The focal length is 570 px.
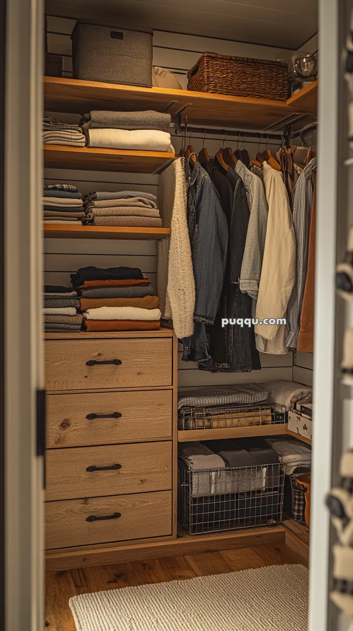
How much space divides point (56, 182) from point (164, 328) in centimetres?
98

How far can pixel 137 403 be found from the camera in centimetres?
272

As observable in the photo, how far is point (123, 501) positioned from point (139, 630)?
2.07ft

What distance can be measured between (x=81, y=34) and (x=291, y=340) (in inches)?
67.9

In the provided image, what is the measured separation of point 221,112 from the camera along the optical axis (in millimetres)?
3053

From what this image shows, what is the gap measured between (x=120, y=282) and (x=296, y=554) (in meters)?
1.58

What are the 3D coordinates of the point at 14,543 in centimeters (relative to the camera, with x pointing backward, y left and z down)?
(-105, 30, 42)

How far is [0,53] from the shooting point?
1.02m

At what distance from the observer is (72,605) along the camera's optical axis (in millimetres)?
2344

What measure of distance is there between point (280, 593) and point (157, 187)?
213 centimetres

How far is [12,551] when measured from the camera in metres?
1.05

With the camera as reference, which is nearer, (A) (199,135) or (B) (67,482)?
(B) (67,482)

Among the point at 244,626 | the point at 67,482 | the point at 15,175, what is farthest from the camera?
the point at 67,482

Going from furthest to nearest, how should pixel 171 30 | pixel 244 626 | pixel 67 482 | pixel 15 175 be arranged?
1. pixel 171 30
2. pixel 67 482
3. pixel 244 626
4. pixel 15 175

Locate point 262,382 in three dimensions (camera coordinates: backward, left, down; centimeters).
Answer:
(-348, -52, 40)

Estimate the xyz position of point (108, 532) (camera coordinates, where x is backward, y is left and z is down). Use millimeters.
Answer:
(-2707, 319, 1022)

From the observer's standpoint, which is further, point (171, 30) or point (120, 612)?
point (171, 30)

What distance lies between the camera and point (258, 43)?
3355mm

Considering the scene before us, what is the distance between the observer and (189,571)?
2.65 m

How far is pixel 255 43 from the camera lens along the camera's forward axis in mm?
3354

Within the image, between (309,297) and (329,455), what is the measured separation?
5.15ft

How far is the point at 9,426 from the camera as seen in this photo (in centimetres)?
104

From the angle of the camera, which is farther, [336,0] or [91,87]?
[91,87]
